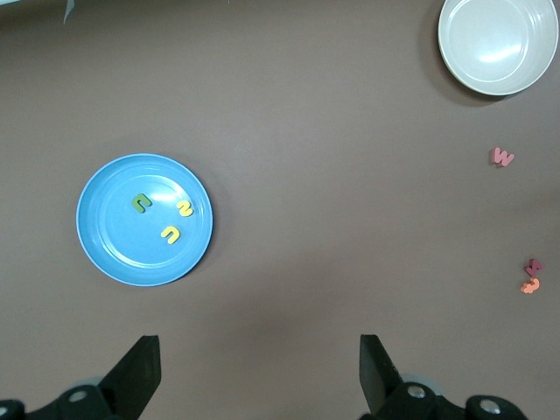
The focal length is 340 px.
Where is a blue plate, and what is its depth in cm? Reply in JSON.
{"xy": [144, 212], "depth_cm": 51.5}
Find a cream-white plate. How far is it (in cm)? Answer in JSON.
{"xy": [499, 44], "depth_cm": 54.9}
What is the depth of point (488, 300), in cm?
57.3
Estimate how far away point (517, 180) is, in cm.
56.7
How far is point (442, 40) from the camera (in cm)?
52.8
